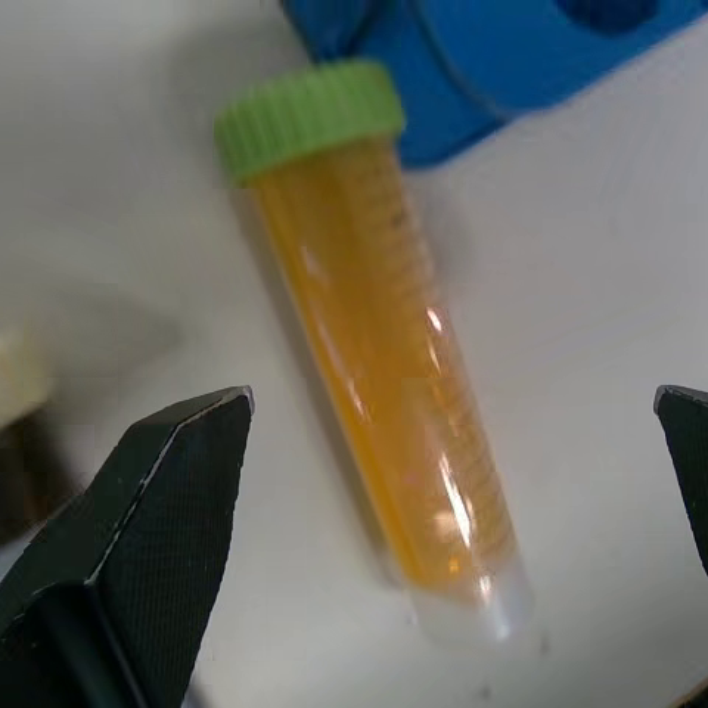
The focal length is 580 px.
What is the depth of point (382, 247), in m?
0.107
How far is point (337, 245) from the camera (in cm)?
10.5
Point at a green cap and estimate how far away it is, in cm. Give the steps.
Pixel: (317, 109)
Opposite edges: (216, 144), (392, 89)
Apparent size = √((392 - 216)² + (144 - 89)²) = 184 px
Real size ≈ 3.2 cm
Depth = focal length × real size / apparent size = 580 × 3.2 / 184 = 10.1 cm
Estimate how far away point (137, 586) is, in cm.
6.2
